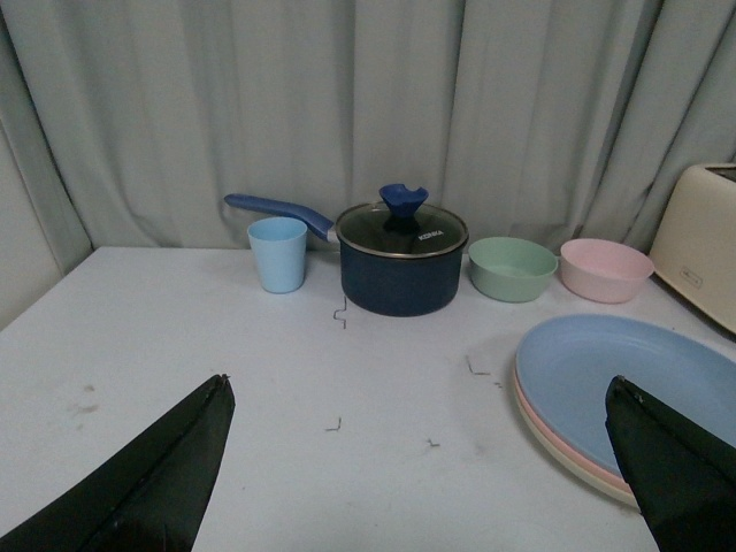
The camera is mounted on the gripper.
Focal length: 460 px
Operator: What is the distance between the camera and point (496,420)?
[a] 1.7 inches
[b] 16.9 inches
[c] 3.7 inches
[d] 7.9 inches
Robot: b
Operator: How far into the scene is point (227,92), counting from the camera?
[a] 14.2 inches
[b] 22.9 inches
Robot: b
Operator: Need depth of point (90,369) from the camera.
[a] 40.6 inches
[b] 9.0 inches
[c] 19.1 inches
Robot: c
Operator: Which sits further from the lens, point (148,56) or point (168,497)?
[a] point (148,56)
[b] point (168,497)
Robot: a
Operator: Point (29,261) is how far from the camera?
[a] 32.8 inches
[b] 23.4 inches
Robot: b
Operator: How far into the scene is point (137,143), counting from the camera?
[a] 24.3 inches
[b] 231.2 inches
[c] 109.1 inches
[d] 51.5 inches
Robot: a
